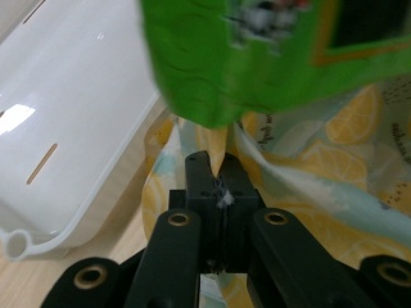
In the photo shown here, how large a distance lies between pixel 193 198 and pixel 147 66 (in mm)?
173

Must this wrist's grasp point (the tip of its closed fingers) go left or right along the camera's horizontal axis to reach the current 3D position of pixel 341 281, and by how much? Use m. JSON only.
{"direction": "right", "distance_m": 0.023}

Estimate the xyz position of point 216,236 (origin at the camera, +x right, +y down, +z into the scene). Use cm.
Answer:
(0.3, 2.4, 8.0)

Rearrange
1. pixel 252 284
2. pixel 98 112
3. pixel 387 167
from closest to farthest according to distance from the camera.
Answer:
pixel 252 284
pixel 387 167
pixel 98 112

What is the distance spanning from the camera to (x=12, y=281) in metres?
0.17

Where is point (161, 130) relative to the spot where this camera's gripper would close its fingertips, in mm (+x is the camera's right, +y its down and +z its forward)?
(-31, -23, 63)

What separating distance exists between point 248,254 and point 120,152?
104mm

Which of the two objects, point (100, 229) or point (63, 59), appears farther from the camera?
point (63, 59)

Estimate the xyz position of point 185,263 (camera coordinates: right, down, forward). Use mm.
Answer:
(-4, 22, 56)

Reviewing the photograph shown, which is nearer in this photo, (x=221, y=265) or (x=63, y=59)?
(x=221, y=265)

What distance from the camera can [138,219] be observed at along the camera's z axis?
0.584 feet

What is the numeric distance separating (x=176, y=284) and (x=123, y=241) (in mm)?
135

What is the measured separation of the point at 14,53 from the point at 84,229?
0.19 metres

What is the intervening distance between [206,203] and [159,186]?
0.06 meters

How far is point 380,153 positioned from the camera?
16.6cm

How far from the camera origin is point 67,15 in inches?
10.05

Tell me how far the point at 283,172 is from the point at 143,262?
58mm

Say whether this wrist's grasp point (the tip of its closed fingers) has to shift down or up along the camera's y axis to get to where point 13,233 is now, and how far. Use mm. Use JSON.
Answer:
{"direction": "down", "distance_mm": 35}

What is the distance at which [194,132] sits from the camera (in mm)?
130

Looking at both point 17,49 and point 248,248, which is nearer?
point 248,248

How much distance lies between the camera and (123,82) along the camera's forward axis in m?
0.22

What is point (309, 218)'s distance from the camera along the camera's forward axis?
9.5 cm

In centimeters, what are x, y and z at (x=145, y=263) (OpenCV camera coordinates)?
(-1.2, 2.2, 5.5)

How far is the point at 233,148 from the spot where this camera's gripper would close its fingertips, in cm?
1.6

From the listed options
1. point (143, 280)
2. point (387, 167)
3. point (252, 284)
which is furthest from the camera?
point (387, 167)

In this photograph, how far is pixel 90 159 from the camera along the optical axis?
19.6 cm

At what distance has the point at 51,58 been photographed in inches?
9.30
